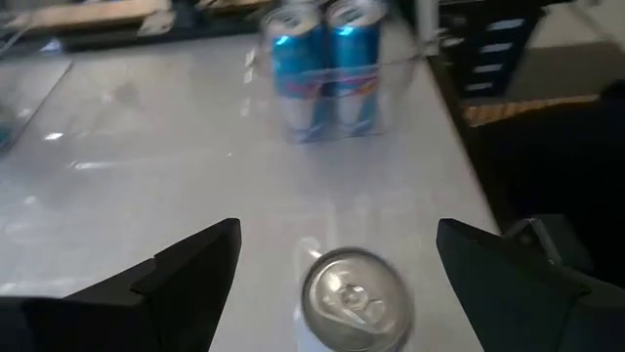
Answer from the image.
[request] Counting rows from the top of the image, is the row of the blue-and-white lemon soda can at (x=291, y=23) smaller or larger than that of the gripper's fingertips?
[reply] smaller
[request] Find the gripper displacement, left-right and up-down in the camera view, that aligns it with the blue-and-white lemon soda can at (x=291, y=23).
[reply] left: 3.2 cm / up: 9.0 cm
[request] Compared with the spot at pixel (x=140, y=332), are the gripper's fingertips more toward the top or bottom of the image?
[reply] top
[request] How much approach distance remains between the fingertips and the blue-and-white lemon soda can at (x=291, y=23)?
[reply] 21.7 cm
